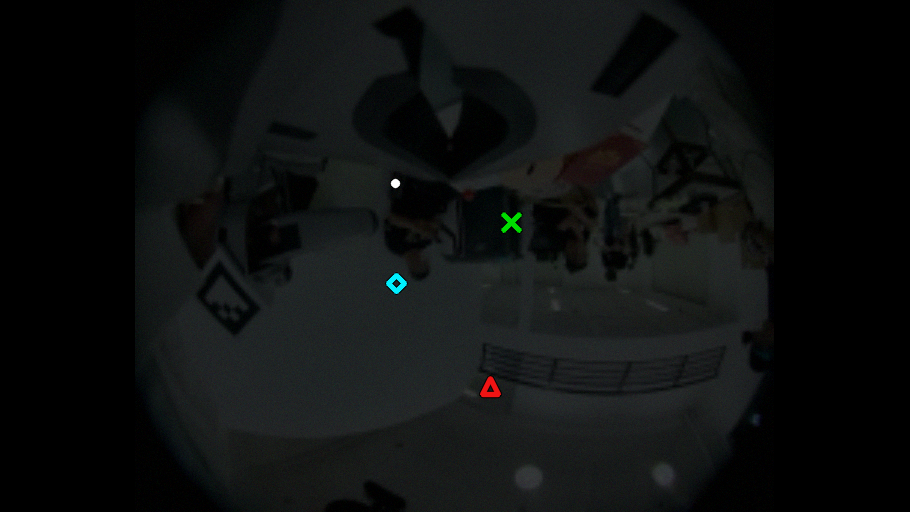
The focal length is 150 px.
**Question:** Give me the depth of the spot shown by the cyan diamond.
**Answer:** 4.3 feet

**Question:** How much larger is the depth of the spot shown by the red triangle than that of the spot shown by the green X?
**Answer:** 6.0 feet

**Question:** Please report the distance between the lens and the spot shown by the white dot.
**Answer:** 3.5 feet

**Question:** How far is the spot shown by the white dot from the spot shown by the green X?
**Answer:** 5.1 feet

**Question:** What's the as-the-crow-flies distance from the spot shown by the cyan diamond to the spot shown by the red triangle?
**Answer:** 16.1 feet

